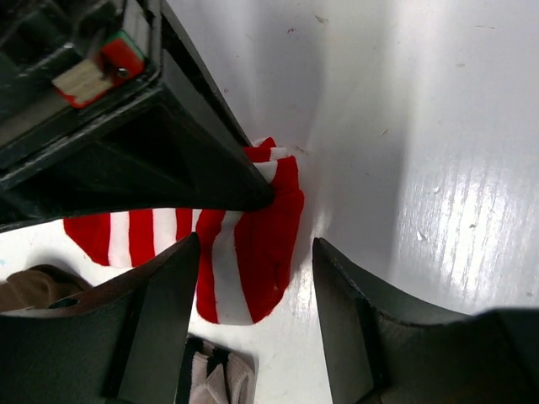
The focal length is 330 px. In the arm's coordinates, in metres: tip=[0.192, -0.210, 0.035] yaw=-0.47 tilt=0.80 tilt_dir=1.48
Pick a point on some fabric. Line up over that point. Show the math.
Fabric: at (246, 247)
Going straight down, the gripper lands at: (255, 243)
Offset right in the image: about -0.003 m
Offset up in the image: about -0.001 m
Image right, in the arm's axes = (cos(yaw), sin(yaw)) = (cos(-0.47), sin(-0.47)) = (0.892, -0.453)
Image up, in the arm's axes = (-sin(yaw), cos(yaw)) = (0.453, 0.892)
Move = offset right * image right + offset up * image up = -0.003 * (0.892, -0.453) + (-0.001) * (0.453, 0.892) = (-0.003, 0.000) m
New position = tip + move = (0.192, -0.210) + (-0.003, 0.000) = (0.189, -0.210) m
Distance to move = sqrt((-0.003)^2 + 0.000^2) = 0.003 m
Lined up to begin with (within 0.02 m)? 0.003 < 0.02, so yes
